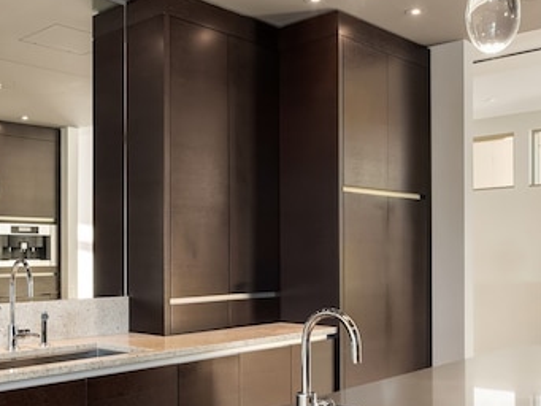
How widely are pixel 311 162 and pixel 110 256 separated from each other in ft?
4.28

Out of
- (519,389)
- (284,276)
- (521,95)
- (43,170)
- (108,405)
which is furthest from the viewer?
(521,95)

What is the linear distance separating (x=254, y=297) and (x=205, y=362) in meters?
0.90

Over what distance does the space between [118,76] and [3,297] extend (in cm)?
136

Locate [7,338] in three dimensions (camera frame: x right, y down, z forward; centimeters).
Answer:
(-125, 65, 321)

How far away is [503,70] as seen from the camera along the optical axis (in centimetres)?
585

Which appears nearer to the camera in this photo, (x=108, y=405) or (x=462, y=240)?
(x=108, y=405)

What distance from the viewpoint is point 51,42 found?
11.9ft

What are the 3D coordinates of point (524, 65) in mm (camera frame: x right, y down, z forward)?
(2147, -1156, 5703)

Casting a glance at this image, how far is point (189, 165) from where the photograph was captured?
3730mm

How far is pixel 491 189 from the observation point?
7475mm

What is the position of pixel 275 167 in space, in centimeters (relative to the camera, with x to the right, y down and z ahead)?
(3, -22, 424)

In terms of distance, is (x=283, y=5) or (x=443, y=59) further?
(x=443, y=59)

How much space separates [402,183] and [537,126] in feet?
11.1

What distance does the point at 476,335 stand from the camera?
294 inches

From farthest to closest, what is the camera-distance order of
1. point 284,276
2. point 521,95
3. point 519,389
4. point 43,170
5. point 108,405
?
point 521,95, point 284,276, point 43,170, point 108,405, point 519,389

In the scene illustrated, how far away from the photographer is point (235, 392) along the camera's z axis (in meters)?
3.30

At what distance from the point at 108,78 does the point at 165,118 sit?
1.50ft

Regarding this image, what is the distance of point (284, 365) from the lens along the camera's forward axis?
3.58 meters

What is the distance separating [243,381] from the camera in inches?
132

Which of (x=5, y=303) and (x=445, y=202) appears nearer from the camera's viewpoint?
(x=5, y=303)

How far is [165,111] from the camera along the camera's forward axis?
3.62 metres

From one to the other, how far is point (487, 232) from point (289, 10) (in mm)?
4413
